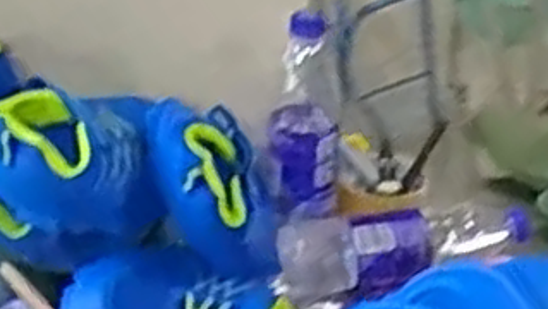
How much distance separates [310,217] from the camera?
1024mm

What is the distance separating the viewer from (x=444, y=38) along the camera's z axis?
2.761m

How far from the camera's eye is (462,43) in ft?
8.897

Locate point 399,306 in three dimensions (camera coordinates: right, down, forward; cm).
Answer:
(8.4, 10.2, 73.8)

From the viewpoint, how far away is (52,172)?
846 mm

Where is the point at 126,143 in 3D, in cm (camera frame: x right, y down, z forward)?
(-12.0, -0.9, 89.4)

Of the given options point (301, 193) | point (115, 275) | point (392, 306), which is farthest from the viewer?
point (301, 193)

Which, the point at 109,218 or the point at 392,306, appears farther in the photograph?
the point at 109,218

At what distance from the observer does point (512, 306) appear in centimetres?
73.7

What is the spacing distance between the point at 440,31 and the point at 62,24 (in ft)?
5.976

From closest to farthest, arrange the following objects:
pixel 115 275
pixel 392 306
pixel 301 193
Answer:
pixel 392 306
pixel 115 275
pixel 301 193

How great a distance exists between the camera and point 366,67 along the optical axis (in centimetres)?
283.7

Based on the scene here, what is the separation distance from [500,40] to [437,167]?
0.932 feet

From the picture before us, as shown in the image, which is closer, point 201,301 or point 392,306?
point 392,306

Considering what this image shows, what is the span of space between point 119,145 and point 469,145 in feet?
4.868

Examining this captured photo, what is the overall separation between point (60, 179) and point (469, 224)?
1.233 feet

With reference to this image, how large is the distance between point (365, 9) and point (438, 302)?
1924mm

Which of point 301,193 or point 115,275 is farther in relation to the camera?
point 301,193

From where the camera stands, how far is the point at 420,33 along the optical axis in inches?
110.08

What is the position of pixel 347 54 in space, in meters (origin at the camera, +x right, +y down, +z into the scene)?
(0.183, -0.249, 2.709)

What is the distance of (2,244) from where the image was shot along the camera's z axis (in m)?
0.901

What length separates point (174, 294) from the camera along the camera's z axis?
2.813 feet

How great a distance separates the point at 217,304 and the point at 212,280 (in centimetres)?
2.6
